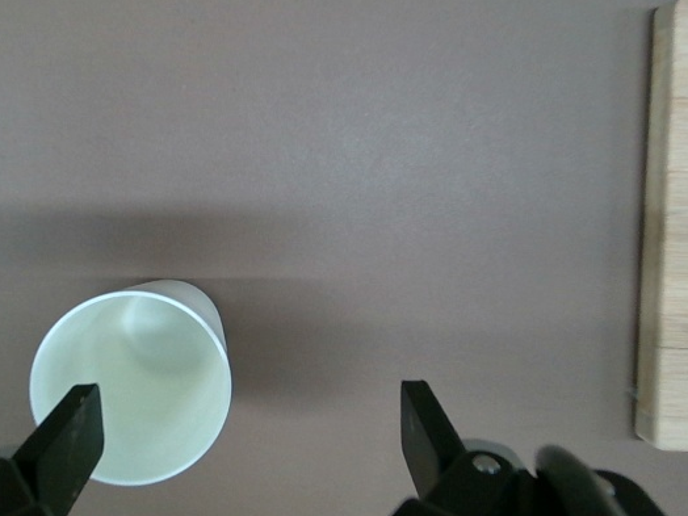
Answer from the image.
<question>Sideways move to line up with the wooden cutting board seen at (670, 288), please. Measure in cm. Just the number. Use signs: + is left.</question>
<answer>-21</answer>
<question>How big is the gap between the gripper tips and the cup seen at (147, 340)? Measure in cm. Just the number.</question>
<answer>13</answer>
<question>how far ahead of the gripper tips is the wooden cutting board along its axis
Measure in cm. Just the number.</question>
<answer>10</answer>
